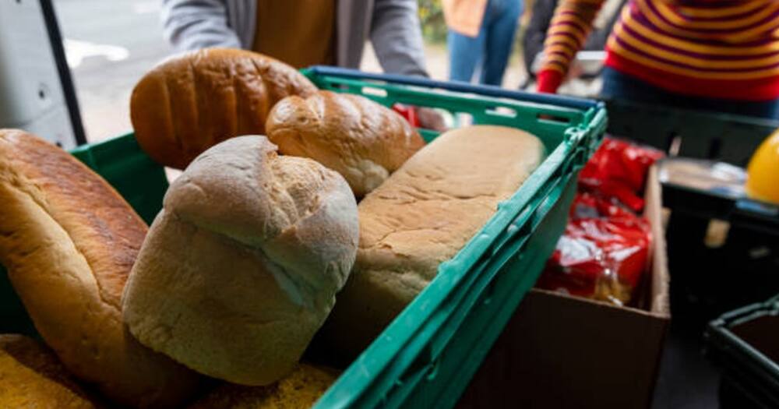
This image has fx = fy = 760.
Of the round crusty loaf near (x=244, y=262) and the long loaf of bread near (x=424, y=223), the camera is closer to the round crusty loaf.
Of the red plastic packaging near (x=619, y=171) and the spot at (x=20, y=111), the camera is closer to the spot at (x=20, y=111).
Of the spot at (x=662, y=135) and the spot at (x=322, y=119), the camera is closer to the spot at (x=322, y=119).
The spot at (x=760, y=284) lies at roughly 1137 mm from the camera.
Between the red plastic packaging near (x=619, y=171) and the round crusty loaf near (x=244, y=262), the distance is 742 mm.
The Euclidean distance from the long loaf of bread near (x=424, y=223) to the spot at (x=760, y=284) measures 726 mm.
